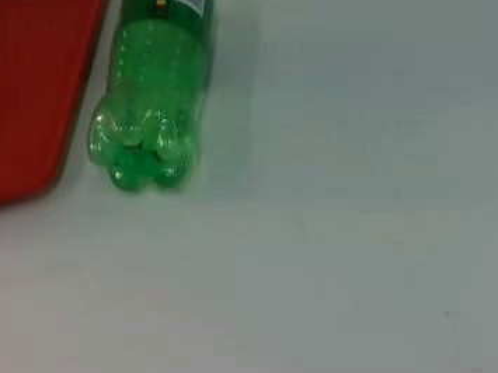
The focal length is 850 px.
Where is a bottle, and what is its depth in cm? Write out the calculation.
Location: (143, 132)
Opposite edges: (112, 49), (208, 61)
Span in the image = sqrt((208 - 112)**2 + (61 - 49)**2) = 97 px
Actual span ~ 5.9 cm
Distance from the camera = focal length * actual span / span in the image = 850 * 5.9 / 97 = 51.7 cm
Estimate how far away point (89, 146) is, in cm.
49.8
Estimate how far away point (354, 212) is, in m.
0.499
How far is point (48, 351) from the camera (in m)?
0.445
